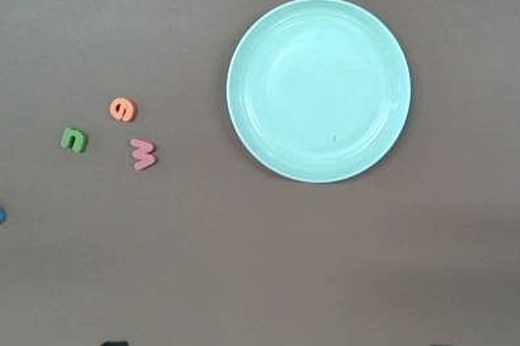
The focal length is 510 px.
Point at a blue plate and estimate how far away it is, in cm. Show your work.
Location: (319, 83)
Opposite edges: (227, 90), (410, 90)
Size in pixels = 410 - 227 = 183 px
Physical size: about 19.8 cm
Distance = focal length * physical size / size in pixels = 510 * 19.8 / 183 = 55.2 cm
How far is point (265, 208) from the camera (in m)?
0.598
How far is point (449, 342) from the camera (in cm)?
62.4
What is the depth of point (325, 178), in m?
0.573
